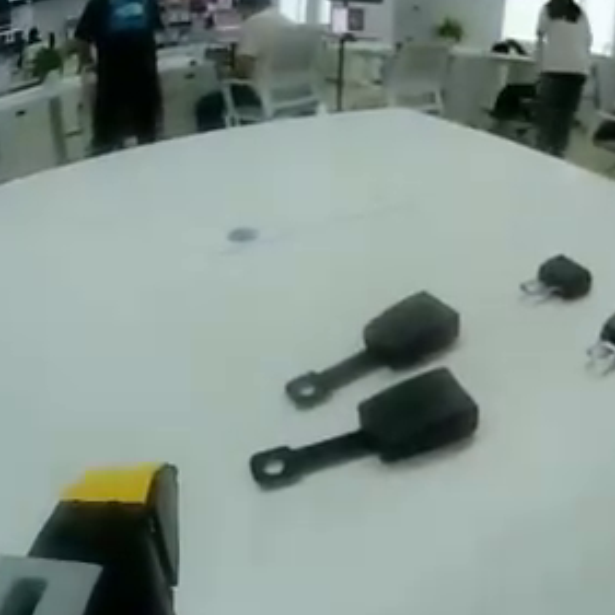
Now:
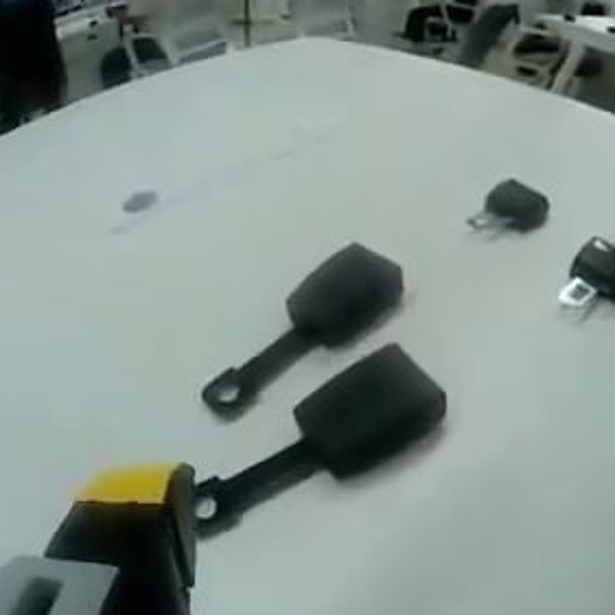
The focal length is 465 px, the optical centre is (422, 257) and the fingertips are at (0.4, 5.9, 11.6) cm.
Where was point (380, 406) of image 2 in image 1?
[426, 412]
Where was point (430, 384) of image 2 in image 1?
[467, 399]
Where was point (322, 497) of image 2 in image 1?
[372, 474]
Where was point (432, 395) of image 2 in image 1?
[468, 407]
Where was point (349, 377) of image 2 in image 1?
[404, 387]
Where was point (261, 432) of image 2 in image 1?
[329, 419]
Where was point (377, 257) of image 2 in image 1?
[441, 304]
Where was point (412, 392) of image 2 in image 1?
[453, 404]
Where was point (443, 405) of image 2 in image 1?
[476, 416]
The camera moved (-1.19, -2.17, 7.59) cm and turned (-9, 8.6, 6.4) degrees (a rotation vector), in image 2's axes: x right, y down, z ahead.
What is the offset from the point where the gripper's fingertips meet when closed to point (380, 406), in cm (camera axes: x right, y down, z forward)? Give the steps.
In image 1: (426, 412)
Lens distortion: small
Corrected for the turn = (426, 412) rotated by (9, -8.6, -6.4) degrees = (370, 338)
Disparity in y = 338 - 406 = -68 px
Pixels from centre = 338 - 257 = 81 px
Depth = (focal length * move down - pixels from centre * move ahead) / disparity = (465 * (-2.17) - 81 * 7.59) / (-68) = (-1009.05 - 614.79) / (-68) = -1623.84 / (-68) = 23.9 cm
Right of the camera: about -2.2 cm
Down from the camera: about 7.9 cm
Offset = (right, down, depth) - fingertips = (-2.2, 7.9, 23.9) - (0.4, 5.9, 11.6) = (-2.6, 2.0, 12.3) cm
Between the fingers? no
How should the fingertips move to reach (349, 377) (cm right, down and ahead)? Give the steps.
In image 1: (404, 387)
Lens distortion: small
Corrected for the turn = (404, 387) rotated by (9, -8.6, -6.4) degrees = (345, 317)
Disparity in y = 317 - 377 = -60 px
Pixels from centre = 317 - 257 = 60 px
Depth = (focal length * move down - pixels from centre * move ahead) / disparity = (465 * (-2.17) - 60 * 7.59) / (-60) = (-1009.05 - 455.4) / (-60) = -1464.45 / (-60) = 24.4 cm
Right of the camera: about -3.9 cm
Down from the camera: about 6.5 cm
Offset = (right, down, depth) - fingertips = (-3.9, 6.5, 24.4) - (0.4, 5.9, 11.6) = (-4.3, 0.6, 12.8) cm
Between the fingers? no
